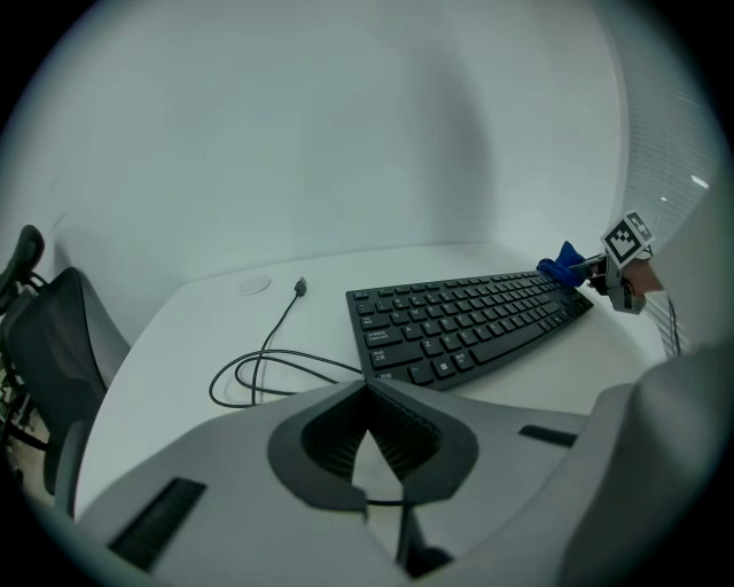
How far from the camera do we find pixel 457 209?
37.8 centimetres

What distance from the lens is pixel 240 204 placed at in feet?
0.836

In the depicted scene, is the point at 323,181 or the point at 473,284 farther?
the point at 323,181

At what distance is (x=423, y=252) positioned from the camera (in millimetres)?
370

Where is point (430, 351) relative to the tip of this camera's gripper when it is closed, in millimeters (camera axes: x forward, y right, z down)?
(34, 46, -2)

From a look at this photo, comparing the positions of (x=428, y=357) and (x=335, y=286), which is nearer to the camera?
(x=428, y=357)

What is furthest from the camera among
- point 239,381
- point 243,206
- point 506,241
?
point 506,241

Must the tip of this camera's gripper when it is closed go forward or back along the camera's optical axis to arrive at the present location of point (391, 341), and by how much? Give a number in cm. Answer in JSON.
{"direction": "forward", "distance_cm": 4.4}

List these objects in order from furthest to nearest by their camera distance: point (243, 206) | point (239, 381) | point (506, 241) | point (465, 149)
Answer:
point (506, 241) → point (465, 149) → point (243, 206) → point (239, 381)

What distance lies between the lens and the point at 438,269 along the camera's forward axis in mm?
310

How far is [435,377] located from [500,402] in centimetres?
7.7

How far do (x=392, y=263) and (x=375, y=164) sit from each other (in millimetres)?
196

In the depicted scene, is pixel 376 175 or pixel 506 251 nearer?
pixel 376 175

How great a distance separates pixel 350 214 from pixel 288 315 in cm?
22.8

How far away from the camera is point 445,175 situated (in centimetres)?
32.8

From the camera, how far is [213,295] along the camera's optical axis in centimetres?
25.9

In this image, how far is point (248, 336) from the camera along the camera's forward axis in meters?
0.189

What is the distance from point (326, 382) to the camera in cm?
14.9

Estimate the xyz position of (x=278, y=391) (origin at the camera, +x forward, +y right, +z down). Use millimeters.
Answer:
(137, -84, 91)

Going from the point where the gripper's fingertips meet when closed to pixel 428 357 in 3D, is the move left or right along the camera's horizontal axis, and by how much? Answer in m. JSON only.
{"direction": "right", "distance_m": 0.044}

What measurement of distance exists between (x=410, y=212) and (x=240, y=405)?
42.2 centimetres

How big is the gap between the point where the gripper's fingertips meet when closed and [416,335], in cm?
6.3

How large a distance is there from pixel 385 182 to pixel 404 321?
28.6 centimetres

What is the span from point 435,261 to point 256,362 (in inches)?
13.39

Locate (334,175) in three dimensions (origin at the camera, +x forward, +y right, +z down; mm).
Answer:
(281, -64, -217)

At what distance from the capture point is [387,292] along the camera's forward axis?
204 mm

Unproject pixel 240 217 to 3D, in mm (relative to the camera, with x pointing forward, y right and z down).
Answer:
(267, -242, -144)
